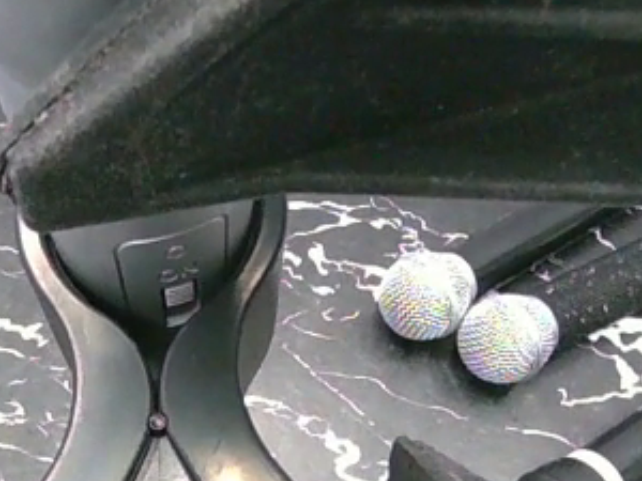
Point [7, 227] and point [138, 264] differ in depth, and the closer of them is point [138, 264].
Measured in 3D, the distance from point [31, 202] to point [138, 264] is 5 centimetres.
Depth-wise, point [80, 270] exceeds point [31, 202] by 5 centimetres.
The distance separating point [7, 227] and point [80, 270] is roughly 42 centimetres.
